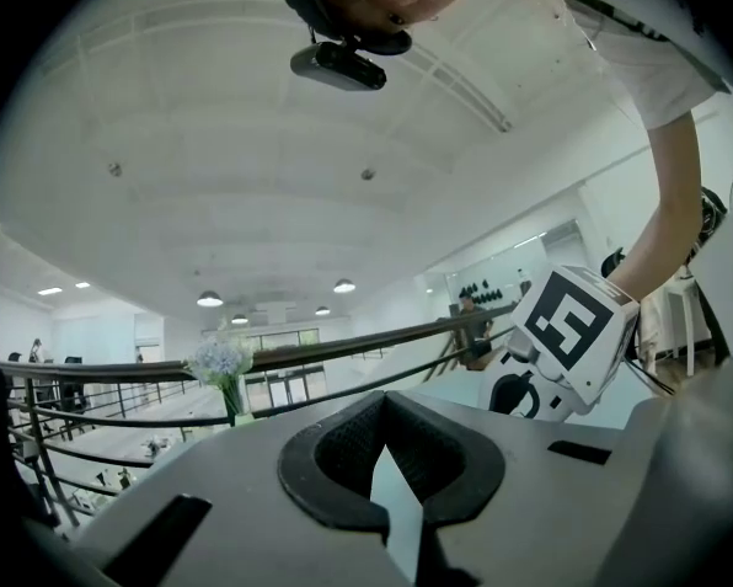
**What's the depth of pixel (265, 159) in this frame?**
2271 millimeters.

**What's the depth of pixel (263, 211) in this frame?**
3270 millimeters.

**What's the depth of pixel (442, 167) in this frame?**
2789 millimeters.

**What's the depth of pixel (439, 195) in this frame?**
2995 millimeters.

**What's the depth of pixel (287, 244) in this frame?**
4309 millimeters.

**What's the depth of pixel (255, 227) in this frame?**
3601 millimeters.

